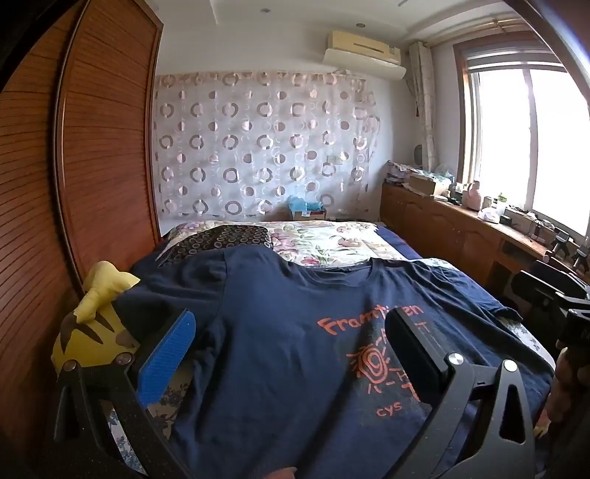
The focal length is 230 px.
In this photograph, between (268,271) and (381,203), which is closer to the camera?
(268,271)

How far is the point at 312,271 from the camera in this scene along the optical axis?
0.418 metres

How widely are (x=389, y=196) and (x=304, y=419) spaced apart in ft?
7.519

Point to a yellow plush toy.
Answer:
[92, 332]

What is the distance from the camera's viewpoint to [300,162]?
6.608 ft

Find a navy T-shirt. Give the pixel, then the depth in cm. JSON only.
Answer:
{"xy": [280, 332], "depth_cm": 26.0}

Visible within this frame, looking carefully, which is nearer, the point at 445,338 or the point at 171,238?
the point at 445,338

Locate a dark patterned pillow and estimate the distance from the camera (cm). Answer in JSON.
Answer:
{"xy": [221, 240], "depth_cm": 40.3}

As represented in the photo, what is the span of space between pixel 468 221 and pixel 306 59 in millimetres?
1953

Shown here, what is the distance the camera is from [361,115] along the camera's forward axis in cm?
187.5

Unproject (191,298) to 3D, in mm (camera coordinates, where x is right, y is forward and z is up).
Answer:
(-115, 250, -59)

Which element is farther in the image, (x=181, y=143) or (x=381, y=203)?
(x=381, y=203)

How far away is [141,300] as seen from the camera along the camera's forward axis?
0.733 ft

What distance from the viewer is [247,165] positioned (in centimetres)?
193.7

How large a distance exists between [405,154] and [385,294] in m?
2.343

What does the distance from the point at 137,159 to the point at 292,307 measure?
41.96 inches

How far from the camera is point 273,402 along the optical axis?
182 mm

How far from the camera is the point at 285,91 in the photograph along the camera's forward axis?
1710 mm

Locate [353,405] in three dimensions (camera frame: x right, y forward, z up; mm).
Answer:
(64, 178, -154)

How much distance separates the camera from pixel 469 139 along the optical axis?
136.8 centimetres

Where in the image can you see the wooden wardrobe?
(92,147)
